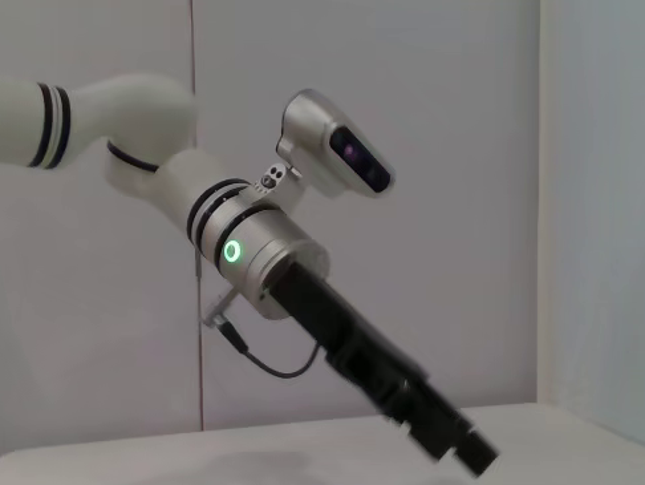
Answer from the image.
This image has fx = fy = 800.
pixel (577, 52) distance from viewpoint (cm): 92.8
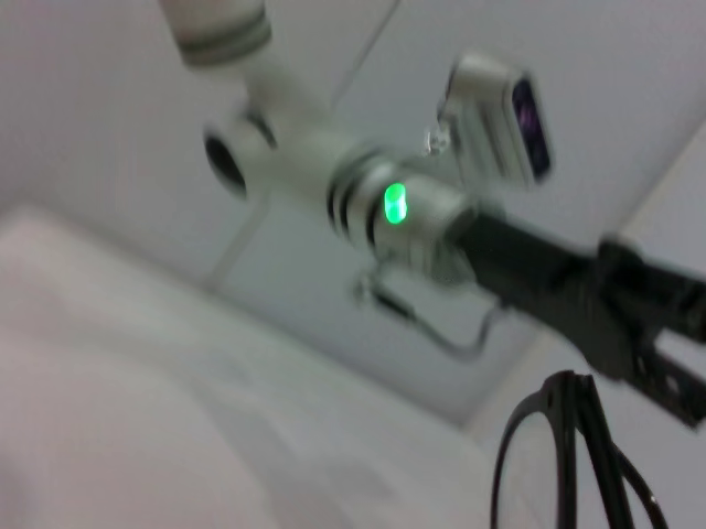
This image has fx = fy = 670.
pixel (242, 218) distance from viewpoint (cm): 75.2
